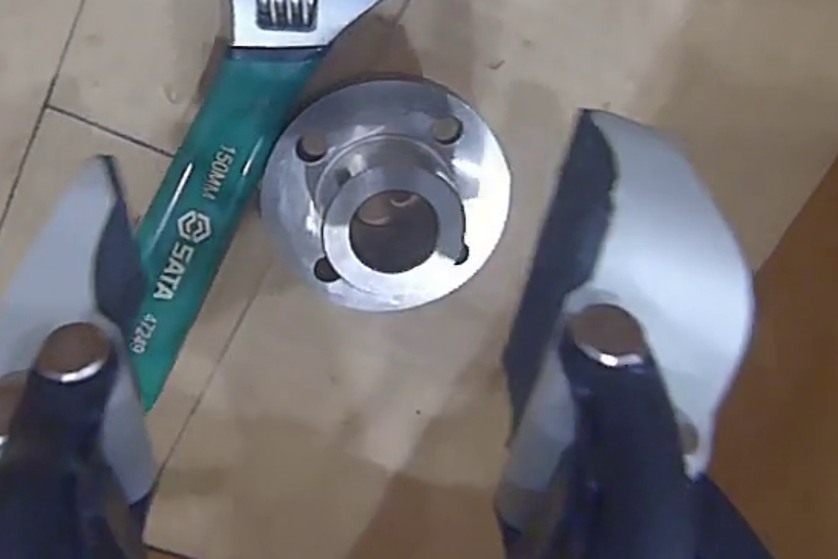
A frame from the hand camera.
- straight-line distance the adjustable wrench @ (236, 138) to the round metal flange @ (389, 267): 4.3 cm
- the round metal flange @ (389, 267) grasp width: 5.2 cm
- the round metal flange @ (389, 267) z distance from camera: 15.8 cm
